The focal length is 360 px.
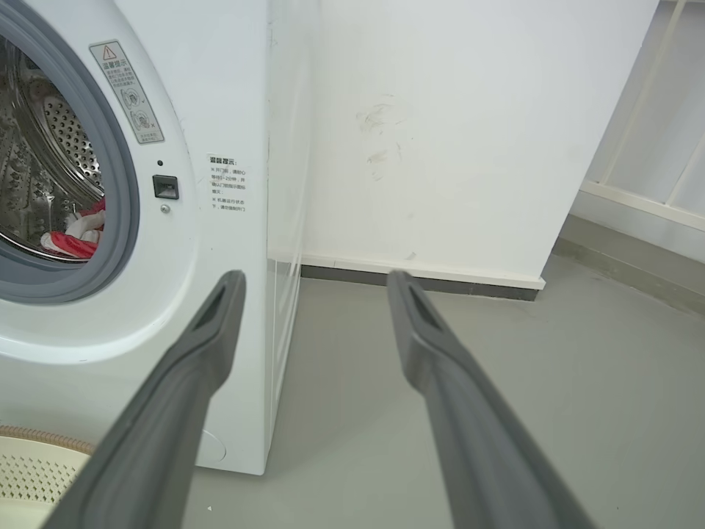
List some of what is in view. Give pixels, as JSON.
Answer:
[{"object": "clothes", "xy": [78, 239]}]

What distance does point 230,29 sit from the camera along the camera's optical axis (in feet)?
0.801

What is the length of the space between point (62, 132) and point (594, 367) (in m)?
1.275

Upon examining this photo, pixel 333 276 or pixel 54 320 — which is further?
pixel 333 276

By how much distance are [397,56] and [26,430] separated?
3.002 ft

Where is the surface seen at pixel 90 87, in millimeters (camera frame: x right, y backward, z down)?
(-221, -277, -151)

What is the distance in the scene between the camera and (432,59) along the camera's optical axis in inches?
30.54

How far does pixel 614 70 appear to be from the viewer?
0.777 m

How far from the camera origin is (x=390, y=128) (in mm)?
855

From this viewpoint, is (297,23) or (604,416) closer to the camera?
(297,23)

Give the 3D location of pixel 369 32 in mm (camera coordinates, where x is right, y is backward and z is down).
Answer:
(34, -751, -484)

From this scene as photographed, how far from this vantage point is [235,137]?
11.15 inches

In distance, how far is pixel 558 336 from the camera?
3.241ft

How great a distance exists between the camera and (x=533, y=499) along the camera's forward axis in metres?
0.058

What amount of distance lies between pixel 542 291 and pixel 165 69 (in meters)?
1.179

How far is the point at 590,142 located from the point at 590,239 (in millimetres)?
660

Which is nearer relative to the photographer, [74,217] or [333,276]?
[74,217]

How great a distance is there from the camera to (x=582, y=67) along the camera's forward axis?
776 mm
